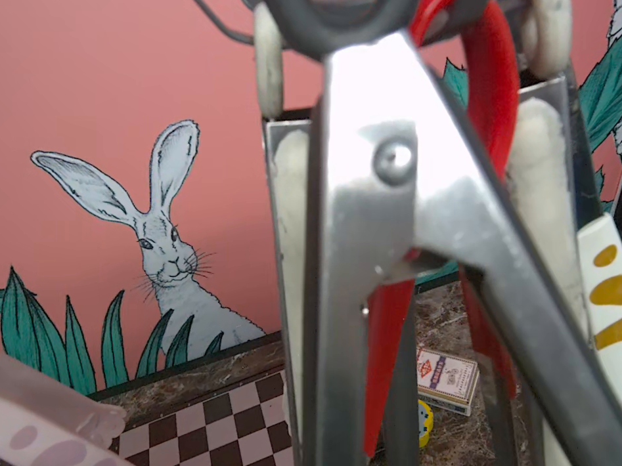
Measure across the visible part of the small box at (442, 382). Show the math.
Physical size ≈ 6.0 cm
Opposite edges: (437, 406), (450, 355)
Apparent size = √((450 - 437)² + (406 - 355)²) = 53 px
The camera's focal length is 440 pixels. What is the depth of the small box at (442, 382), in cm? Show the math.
Depth = focal length · physical size / apparent size = 440 · 6.0 / 53 = 49.8 cm
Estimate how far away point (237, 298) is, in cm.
60.9
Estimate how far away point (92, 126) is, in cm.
45.1
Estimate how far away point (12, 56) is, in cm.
40.1
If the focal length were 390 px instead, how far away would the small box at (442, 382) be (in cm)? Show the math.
Depth = focal length · physical size / apparent size = 390 · 6.0 / 53 = 44.2 cm
